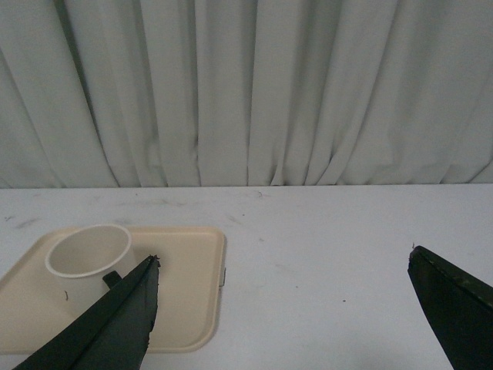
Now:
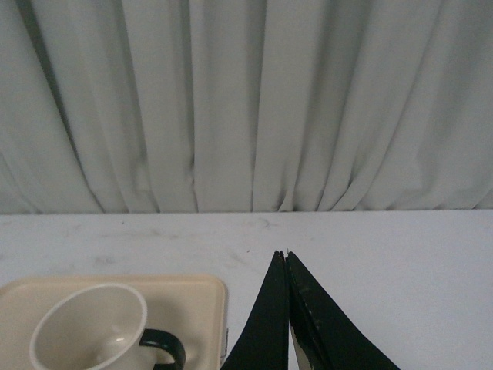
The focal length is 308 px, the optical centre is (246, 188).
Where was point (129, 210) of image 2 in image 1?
[141, 185]
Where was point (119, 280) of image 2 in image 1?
[136, 235]
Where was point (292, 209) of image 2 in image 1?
[282, 183]
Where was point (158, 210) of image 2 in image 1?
[166, 184]
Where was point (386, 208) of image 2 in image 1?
[364, 183]
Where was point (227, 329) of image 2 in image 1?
[225, 268]
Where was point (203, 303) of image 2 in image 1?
[206, 250]
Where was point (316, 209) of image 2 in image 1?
[303, 183]
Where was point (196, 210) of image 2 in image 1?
[199, 184]
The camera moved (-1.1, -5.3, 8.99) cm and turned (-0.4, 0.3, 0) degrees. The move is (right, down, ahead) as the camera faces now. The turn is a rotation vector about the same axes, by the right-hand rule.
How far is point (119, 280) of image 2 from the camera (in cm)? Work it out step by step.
Same point in image 1: (136, 235)
Lens distortion: small
With the camera's turn undone = (136, 235) rotated by (0.4, -0.3, 0) degrees = (134, 233)
Shift in y = 233 - 280 = -47 px
Pixels from centre = 233 - 188 = 45 px
Depth = (focal length × move down - pixels from centre × move ahead) / shift = (308 × (-5.3) - 45 × 8.99) / (-47) = (-1632.4 - 404.55) / (-47) = -2036.95 / (-47) = 43.3 cm
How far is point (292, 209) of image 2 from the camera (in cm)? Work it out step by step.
Same point in image 1: (282, 183)
Lens distortion: small
With the camera's turn undone = (282, 183) rotated by (0.4, -0.3, 0) degrees = (280, 181)
Shift in y = 181 - 209 = -28 px
Pixels from centre = 181 - 188 = -7 px
Depth = (focal length × move down - pixels from centre × move ahead) / shift = (308 × (-5.3) - (-7) × 8.99) / (-28) = (-1632.4 - (-62.93)) / (-28) = -1569.47 / (-28) = 56.1 cm
